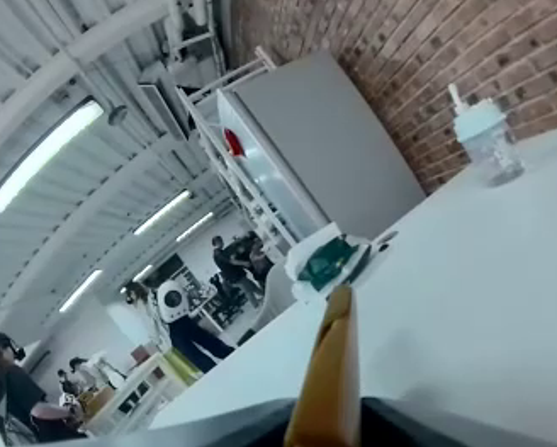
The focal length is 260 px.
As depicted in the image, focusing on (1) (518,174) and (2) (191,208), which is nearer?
(1) (518,174)

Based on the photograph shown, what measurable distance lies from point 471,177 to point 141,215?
5.45 m

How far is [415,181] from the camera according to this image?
1125 millimetres

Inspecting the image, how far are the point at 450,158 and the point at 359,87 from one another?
0.59 meters

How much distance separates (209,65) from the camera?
2.37m

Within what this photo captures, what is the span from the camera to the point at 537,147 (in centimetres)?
40.1

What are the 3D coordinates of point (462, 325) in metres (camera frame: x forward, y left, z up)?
(0.179, -0.164, -0.088)

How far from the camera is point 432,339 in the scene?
19.4 centimetres

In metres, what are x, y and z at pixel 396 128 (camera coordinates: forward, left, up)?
(1.158, -0.553, 0.485)

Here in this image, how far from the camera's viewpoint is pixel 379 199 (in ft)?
3.56

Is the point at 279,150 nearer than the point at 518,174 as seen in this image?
No

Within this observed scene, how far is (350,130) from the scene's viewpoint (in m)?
1.11

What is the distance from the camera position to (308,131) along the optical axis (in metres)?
1.09

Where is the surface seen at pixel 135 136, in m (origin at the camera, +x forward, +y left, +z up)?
(3.144, 1.797, 1.102)

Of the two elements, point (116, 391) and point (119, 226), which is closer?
point (116, 391)

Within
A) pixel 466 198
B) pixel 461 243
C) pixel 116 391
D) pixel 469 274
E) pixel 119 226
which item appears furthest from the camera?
pixel 119 226

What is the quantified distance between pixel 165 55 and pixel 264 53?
1194 mm

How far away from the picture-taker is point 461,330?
17.6 centimetres

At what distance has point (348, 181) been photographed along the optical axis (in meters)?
1.08

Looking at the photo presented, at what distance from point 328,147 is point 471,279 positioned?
94.6cm

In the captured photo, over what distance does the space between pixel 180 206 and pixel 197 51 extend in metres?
3.31

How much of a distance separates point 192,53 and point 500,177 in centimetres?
251.0

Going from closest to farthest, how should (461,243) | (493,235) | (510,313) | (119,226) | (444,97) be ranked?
(510,313)
(493,235)
(461,243)
(444,97)
(119,226)
